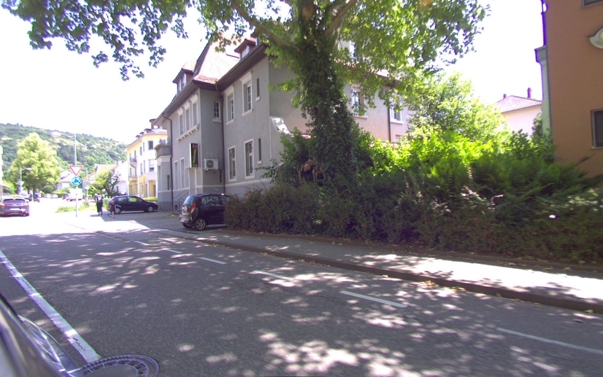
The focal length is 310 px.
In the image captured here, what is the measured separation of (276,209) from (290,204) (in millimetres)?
493

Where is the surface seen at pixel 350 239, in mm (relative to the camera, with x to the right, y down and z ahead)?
(1397, 1304, 8129)

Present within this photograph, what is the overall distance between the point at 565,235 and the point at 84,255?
1056 centimetres

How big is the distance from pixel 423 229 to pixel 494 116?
11.7m

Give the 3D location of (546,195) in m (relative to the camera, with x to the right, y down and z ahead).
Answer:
(5.29, 0.18, 6.63)

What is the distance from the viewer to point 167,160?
89.7 ft

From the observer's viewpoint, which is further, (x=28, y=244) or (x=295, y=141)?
(x=295, y=141)

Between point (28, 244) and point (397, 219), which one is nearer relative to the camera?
point (397, 219)

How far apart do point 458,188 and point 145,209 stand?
83.4 ft

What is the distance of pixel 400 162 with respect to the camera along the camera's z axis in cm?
1157

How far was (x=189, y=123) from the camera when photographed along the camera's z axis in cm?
2247

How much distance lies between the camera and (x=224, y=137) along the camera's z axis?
833 inches

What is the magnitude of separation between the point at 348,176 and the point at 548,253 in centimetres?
478

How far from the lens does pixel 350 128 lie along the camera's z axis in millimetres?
9158

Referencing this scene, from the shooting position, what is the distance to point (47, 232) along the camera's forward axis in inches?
541

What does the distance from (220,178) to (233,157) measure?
1.83 m

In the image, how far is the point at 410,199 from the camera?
7159 mm

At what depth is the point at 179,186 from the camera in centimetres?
2515

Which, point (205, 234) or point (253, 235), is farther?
point (205, 234)

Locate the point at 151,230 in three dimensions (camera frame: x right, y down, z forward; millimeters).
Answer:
(-6431, 1861, 13829)

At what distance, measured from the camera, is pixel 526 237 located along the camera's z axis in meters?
5.79

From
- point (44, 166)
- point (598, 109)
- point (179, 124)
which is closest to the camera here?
point (598, 109)

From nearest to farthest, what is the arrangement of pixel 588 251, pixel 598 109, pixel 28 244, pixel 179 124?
1. pixel 588 251
2. pixel 598 109
3. pixel 28 244
4. pixel 179 124
